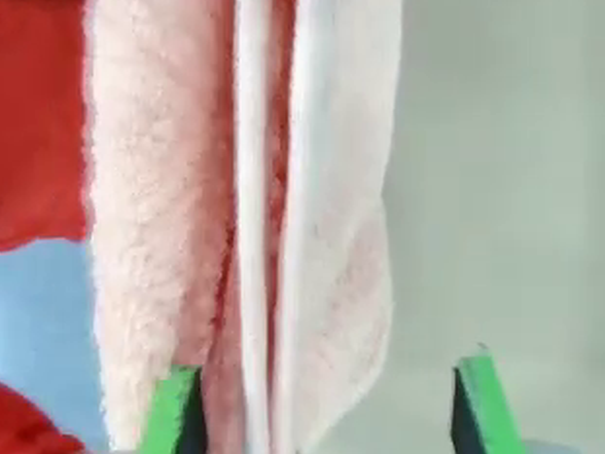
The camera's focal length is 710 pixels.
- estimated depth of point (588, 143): 487 mm
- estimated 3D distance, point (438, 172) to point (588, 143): 116 mm
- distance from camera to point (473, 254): 533 mm
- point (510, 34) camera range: 492 mm
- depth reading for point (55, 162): 539 mm
